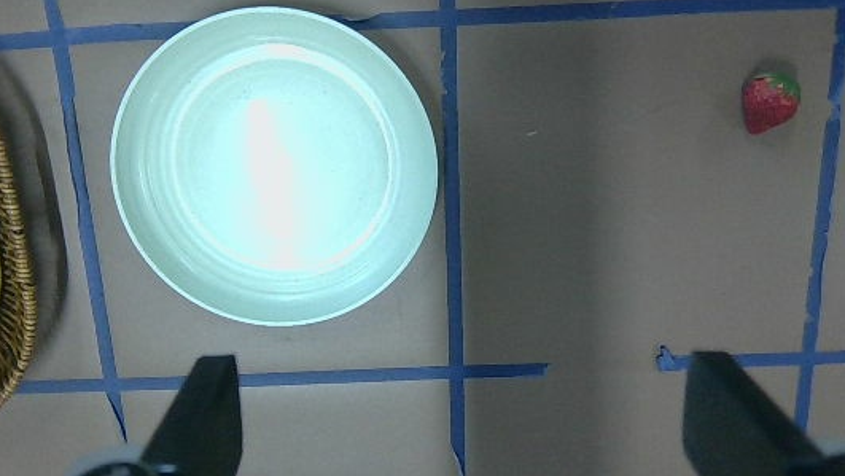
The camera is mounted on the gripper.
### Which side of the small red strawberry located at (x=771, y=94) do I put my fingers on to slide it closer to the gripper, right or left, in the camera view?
right

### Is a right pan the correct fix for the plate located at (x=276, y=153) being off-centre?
no

